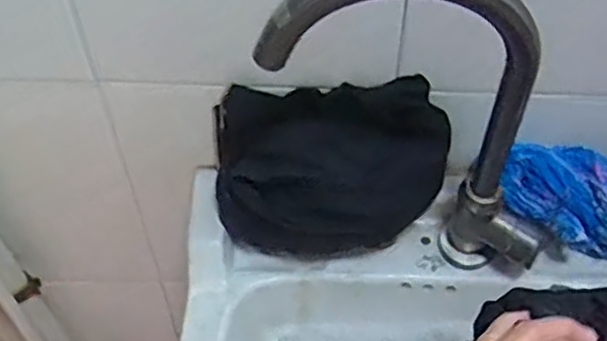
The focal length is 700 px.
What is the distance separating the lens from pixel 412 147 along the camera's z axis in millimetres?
616

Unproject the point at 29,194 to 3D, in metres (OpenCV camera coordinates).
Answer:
(-0.286, 0.024, 0.777)

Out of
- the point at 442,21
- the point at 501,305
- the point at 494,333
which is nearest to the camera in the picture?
the point at 494,333

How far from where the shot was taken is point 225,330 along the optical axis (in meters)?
0.64

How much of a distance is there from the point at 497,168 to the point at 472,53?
9.8 centimetres

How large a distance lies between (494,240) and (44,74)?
0.42 m

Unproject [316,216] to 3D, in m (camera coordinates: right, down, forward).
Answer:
(0.012, 0.041, 0.636)

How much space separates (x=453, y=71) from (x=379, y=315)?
25.1cm

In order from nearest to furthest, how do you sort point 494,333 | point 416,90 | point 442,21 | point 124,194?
1. point 494,333
2. point 442,21
3. point 416,90
4. point 124,194

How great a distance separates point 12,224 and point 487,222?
1.723ft

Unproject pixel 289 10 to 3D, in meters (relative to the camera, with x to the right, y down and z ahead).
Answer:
(-0.009, -0.098, 0.429)

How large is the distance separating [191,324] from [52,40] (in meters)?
0.27

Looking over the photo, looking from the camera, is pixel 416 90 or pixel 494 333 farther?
pixel 416 90

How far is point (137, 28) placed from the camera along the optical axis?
1.906ft

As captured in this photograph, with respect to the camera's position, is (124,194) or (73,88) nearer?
(73,88)

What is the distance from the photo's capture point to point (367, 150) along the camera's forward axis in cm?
61.3

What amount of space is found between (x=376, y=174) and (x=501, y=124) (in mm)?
133

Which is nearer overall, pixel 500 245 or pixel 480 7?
pixel 480 7

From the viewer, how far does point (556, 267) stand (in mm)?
677

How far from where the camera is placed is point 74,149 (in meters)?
0.71

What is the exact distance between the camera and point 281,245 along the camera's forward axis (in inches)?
25.88

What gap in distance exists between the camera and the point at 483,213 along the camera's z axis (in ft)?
2.00

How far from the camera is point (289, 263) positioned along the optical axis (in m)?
0.67
